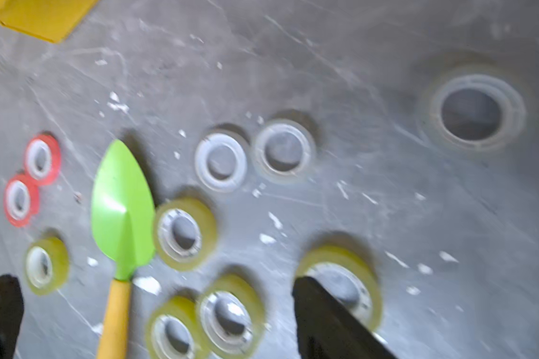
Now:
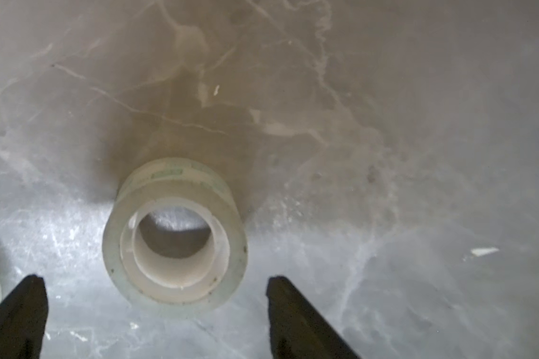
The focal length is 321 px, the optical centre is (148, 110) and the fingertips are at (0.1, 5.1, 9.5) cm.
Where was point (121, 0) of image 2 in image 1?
out of view
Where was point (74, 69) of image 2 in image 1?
[396, 21]
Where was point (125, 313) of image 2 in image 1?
[413, 184]
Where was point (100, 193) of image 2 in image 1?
[405, 95]
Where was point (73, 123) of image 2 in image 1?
[391, 51]
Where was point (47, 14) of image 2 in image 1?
out of view
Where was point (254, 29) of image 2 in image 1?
out of view
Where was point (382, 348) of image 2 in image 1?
out of view
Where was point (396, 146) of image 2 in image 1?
out of view
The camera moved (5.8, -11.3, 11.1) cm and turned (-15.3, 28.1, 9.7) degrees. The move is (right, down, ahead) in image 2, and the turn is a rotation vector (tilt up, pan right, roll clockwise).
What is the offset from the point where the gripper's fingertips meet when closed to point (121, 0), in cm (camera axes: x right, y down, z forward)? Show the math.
In image 1: out of view, so can't triangulate
Depth ≈ 10.5 cm
Right of the camera ≈ -0.9 cm
Down from the camera ≈ -3.4 cm
From the fingertips = (right, down, depth) - fingertips = (-0.9, -3.4, 10.5) - (0.1, 5.1, 9.5) = (-1.0, -8.5, 1.0) cm
Is that point where the fingertips would close? no
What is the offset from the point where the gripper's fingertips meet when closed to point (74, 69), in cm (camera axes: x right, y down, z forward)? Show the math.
In image 1: (396, 21)
Lens distortion: small
With the camera's turn undone = (396, 21) rotated by (15.3, -28.1, -9.7) degrees = (194, -78)
Shift in y = -78 - 69 = -147 px
Pixels from centre = -78 - 110 = -188 px
Depth = (focal length × move down - pixels from centre × move ahead) / shift = (321 × (-11.3) - (-188) × 11.1) / (-147) = (-3627.3 - (-2086.8)) / (-147) = -1540.5 / (-147) = 10.5 cm
Right of the camera = (x - centre x) × depth / focal length = (74 - 148) × 10.5 / 321 = -2.4 cm
Down from the camera = (y - centre y) × depth / focal length = (69 - 110) × 10.5 / 321 = -1.3 cm
From the fingertips = (right, down, depth) - fingertips = (-2.4, -1.3, 10.5) - (0.1, 5.1, 9.5) = (-2.5, -6.4, 1.0) cm
Is that point where the fingertips would close? no
